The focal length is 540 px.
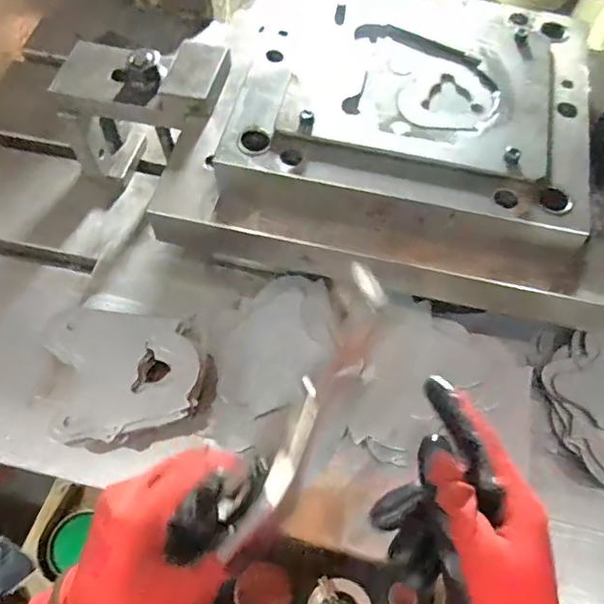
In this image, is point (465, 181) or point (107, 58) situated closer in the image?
point (465, 181)

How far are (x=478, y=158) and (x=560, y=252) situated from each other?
0.108m

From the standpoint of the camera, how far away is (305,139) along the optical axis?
18.77 inches

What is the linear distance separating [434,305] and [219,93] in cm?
30.8

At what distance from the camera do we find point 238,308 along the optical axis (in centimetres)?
60.5

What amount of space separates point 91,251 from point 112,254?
25mm

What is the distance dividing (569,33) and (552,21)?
0.066 ft

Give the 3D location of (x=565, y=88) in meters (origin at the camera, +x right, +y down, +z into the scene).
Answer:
(0.248, -0.201, 0.516)

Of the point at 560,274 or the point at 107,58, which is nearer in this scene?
the point at 560,274

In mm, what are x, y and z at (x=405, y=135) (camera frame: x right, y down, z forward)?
(92, -148, 486)

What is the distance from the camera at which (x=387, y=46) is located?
53.1 cm

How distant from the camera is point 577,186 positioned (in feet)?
1.502

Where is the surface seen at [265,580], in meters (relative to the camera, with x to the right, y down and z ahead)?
(-0.037, 0.285, 0.539)

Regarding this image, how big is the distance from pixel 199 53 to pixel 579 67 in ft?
1.225

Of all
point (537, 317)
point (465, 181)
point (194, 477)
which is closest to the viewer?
point (194, 477)

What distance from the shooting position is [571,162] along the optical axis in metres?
0.470

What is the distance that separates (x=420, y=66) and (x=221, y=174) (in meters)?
0.218

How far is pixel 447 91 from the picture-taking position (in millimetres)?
509

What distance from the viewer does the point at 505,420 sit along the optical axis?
522mm

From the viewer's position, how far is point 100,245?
2.088 feet

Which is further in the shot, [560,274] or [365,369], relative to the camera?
[365,369]

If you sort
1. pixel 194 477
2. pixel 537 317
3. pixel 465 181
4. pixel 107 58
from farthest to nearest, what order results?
pixel 107 58
pixel 537 317
pixel 465 181
pixel 194 477

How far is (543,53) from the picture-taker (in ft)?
1.750
